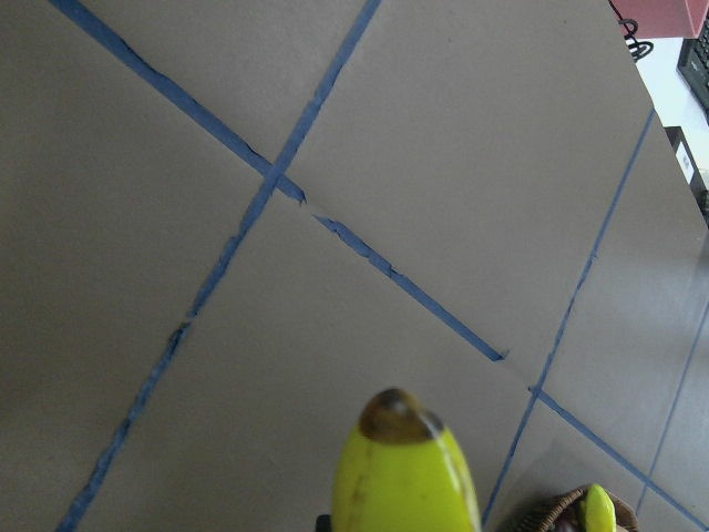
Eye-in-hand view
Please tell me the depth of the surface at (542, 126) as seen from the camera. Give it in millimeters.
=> approx. 474 millimeters
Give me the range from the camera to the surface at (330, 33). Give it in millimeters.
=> approx. 340 millimeters
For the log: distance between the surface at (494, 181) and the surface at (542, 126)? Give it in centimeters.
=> approx. 8.2 centimeters
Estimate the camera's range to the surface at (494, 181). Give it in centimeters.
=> approx. 44.4 centimeters
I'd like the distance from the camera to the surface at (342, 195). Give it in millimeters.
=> approx. 357 millimeters
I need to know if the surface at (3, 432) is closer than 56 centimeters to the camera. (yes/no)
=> yes
